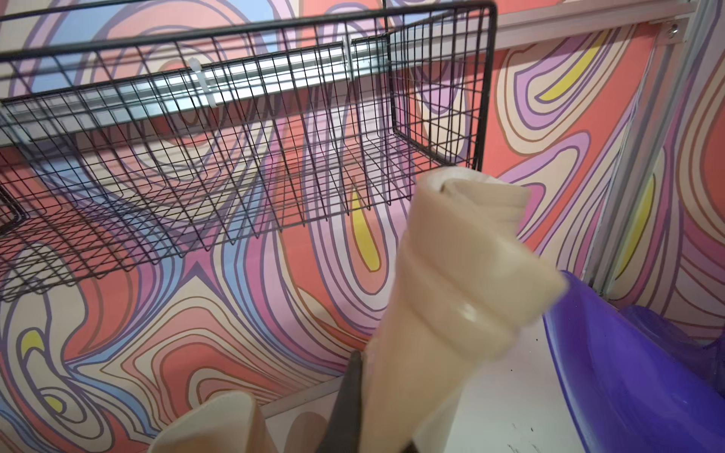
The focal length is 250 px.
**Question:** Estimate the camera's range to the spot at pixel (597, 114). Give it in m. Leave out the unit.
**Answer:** 0.391

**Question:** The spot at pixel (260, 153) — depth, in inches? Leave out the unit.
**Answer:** 11.8

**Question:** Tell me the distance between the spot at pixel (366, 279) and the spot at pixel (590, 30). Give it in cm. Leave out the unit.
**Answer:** 41.0

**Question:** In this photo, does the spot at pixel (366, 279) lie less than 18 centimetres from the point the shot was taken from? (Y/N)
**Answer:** N.

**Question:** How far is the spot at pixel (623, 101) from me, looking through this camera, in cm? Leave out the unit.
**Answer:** 39.1

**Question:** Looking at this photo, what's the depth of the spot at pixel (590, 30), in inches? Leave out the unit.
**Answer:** 11.5

